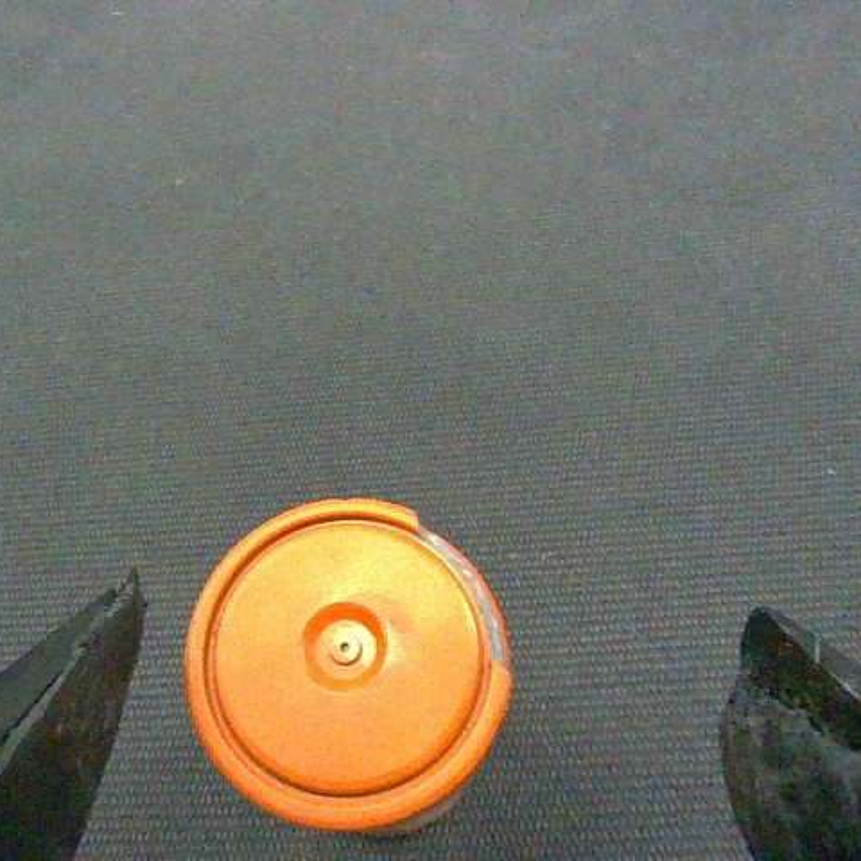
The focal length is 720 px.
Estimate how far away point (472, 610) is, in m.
0.10
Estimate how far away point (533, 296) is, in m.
0.24
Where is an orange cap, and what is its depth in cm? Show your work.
Pixel: (352, 682)
Endpoints: (221, 563), (470, 772)
Size in pixels = sqrt((470 - 221)^2 + (772 - 563)^2) = 325 px
Actual size ≈ 4.4 cm
Depth = focal length * actual size / size in pixels = 720 * 4.4 / 325 = 9.7 cm
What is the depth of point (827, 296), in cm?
22.5
